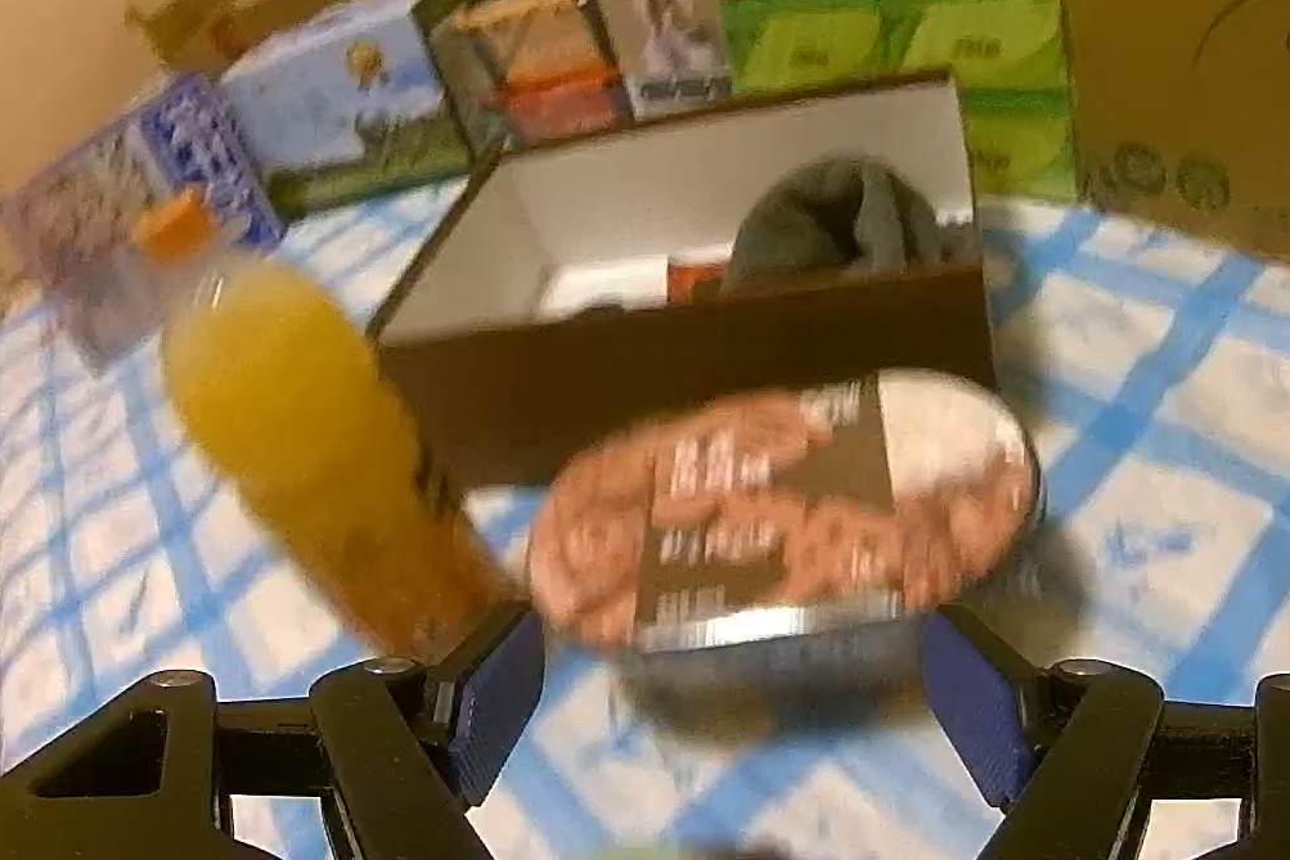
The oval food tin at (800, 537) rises 85 millimetres from the table.
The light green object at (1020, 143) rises 72 millimetres from the table.
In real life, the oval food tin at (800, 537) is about 204 millimetres long.
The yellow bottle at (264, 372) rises 255 millimetres from the table.
